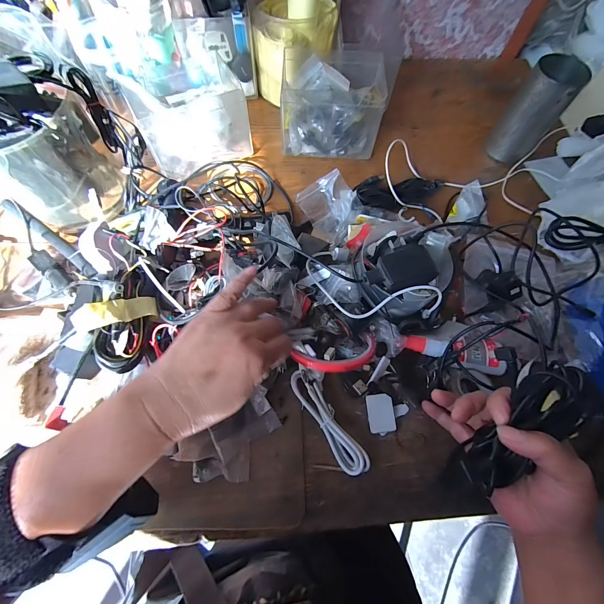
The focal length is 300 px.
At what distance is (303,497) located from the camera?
27.2cm

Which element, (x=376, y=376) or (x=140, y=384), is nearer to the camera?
(x=140, y=384)

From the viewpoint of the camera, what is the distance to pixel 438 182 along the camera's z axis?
0.427m

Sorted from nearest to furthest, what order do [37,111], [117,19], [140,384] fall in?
[140,384] < [37,111] < [117,19]

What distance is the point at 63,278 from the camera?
339 mm

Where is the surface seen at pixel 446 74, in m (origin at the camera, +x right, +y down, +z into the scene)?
(0.267, -0.418, 0.553)

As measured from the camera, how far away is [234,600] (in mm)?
318

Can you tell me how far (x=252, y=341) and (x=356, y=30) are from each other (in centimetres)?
58.0

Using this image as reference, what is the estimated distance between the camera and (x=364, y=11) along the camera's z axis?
1.610ft

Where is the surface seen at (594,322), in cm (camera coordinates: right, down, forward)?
(31.3, 2.2, 32.1)

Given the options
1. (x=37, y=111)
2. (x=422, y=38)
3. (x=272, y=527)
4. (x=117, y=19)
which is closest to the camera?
(x=272, y=527)

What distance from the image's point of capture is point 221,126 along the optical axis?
0.418 meters

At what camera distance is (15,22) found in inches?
15.22

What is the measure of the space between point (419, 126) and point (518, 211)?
0.203 metres

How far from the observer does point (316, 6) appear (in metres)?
0.417

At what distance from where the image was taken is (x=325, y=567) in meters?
0.351

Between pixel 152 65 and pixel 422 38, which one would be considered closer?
pixel 152 65

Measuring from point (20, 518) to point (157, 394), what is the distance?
8.6 cm

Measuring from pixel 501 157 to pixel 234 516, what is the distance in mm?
582

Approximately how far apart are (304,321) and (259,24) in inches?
16.29

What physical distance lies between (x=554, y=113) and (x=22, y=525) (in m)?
0.645

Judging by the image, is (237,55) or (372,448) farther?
(237,55)

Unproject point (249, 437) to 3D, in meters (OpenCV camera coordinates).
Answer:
(-0.051, 0.132, 0.291)
